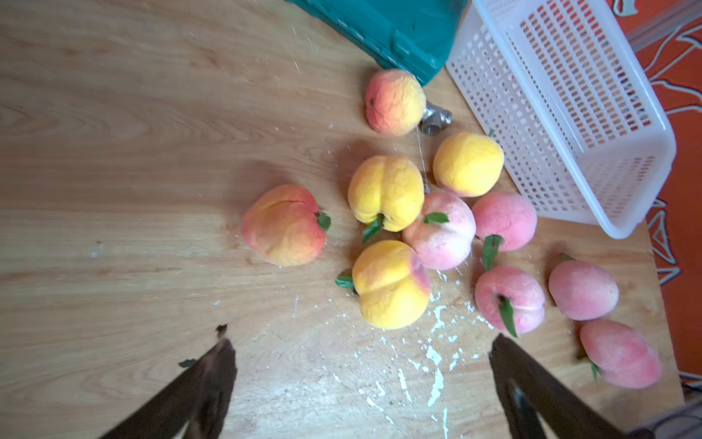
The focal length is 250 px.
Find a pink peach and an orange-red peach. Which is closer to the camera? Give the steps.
Pink peach: at (505, 281), depth ≈ 29.2 cm
Orange-red peach: at (283, 233), depth ≈ 20.3 cm
Depths: 20.3 < 29.2
Closer to the camera: orange-red peach
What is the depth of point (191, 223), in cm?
23.7
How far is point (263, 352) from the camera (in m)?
0.24
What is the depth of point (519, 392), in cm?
7.5
